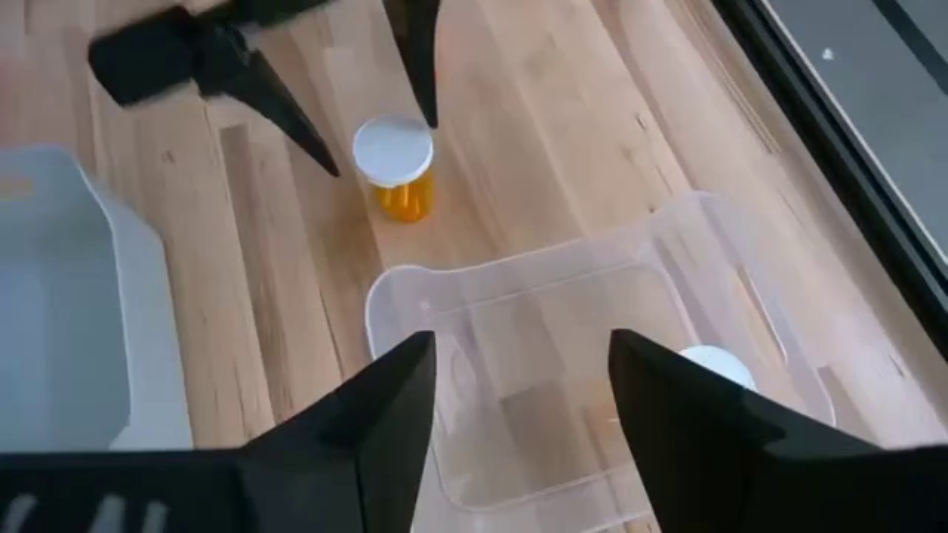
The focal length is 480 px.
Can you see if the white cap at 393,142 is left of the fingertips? yes
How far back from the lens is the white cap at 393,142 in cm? roughly 27.0 centimetres
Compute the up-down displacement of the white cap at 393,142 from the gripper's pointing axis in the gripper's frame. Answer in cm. up by 2.5 centimetres
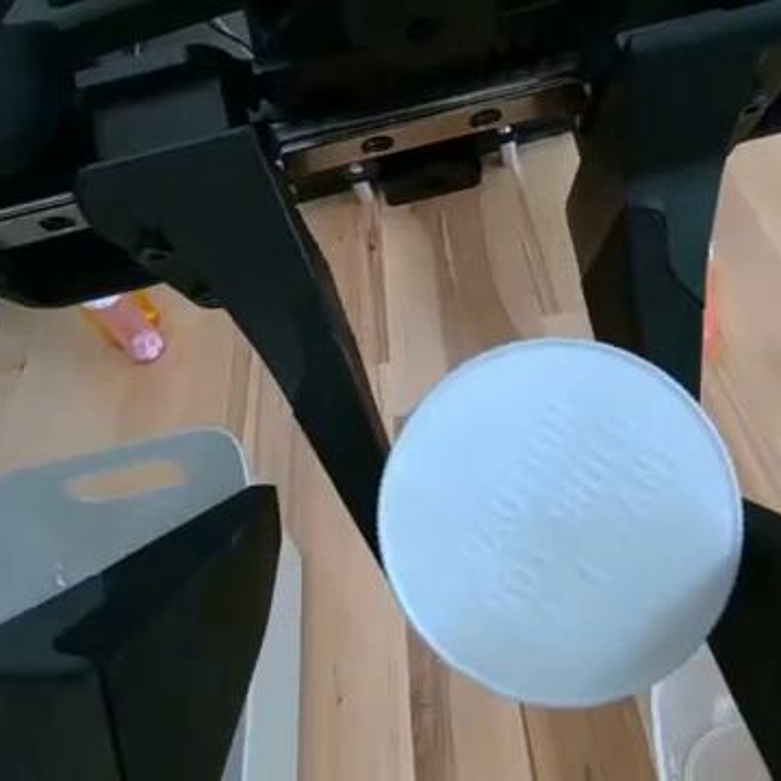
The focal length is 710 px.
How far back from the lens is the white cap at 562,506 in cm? roughly 8.5 centimetres
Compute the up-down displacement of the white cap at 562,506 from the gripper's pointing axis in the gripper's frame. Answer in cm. up by 1.3 centimetres
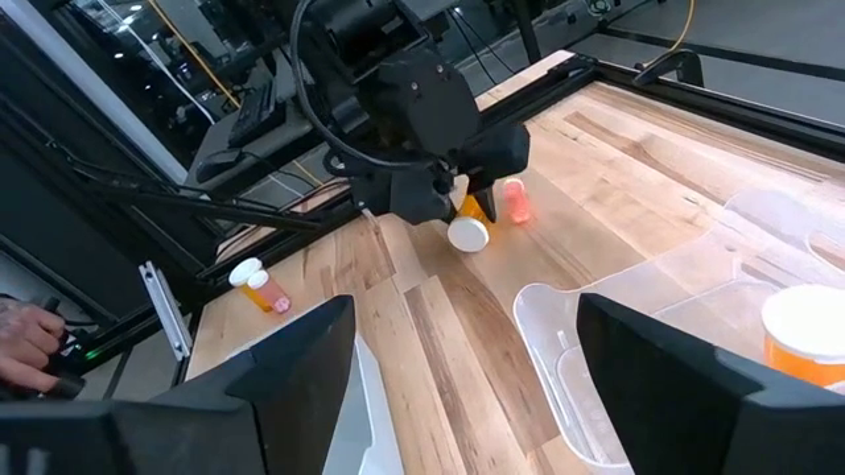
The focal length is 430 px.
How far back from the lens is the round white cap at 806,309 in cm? roughly 23.2 centimetres
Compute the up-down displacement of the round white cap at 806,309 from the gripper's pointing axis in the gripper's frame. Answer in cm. down by 6.4 centimetres
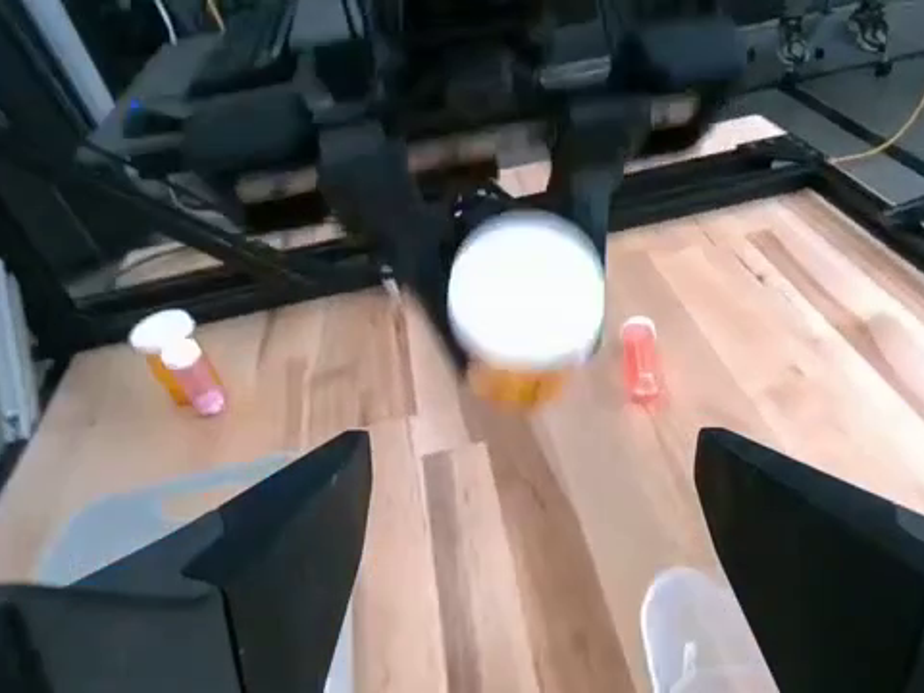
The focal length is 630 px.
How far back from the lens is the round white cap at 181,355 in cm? roughly 45.1 centimetres
